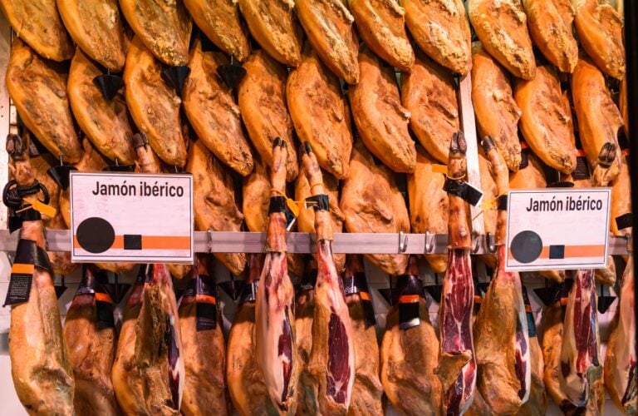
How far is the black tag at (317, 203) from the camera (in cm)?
253.1
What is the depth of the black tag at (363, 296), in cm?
293.0
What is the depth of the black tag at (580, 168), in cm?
328.3
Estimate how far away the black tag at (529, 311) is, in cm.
314.8
